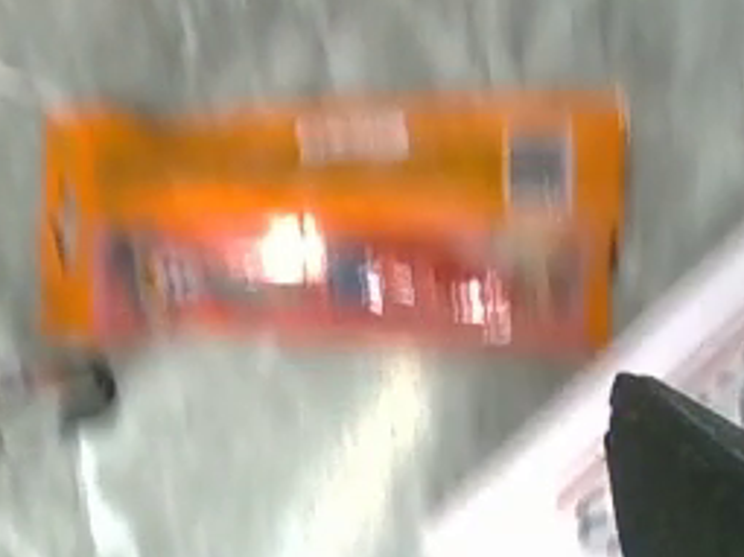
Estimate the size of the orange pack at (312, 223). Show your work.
True span ~ 18.2 cm
Opposite edges: (42, 223), (620, 223)
Span in the image = 620 - 42 = 578 px
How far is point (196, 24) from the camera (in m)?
0.37
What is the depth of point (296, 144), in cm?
33.9
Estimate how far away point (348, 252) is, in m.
0.33
